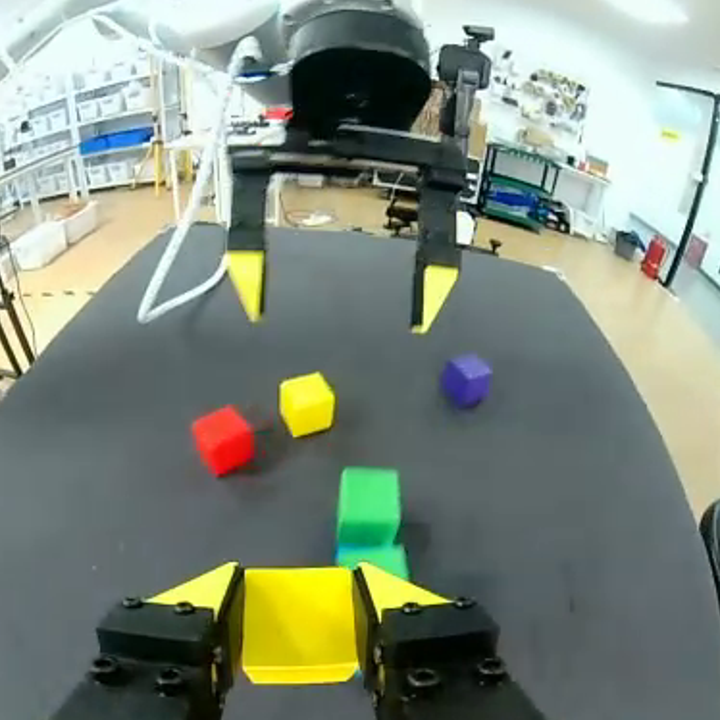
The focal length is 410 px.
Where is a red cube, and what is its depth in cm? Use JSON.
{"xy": [220, 434], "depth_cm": 26.5}
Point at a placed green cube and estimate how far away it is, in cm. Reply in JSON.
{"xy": [370, 513], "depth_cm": 19.5}
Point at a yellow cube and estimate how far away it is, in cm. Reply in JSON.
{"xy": [307, 397], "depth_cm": 29.3}
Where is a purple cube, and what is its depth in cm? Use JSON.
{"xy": [464, 378], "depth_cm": 32.1}
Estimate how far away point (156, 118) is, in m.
3.039
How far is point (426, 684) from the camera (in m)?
0.061
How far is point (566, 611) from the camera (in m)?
0.206
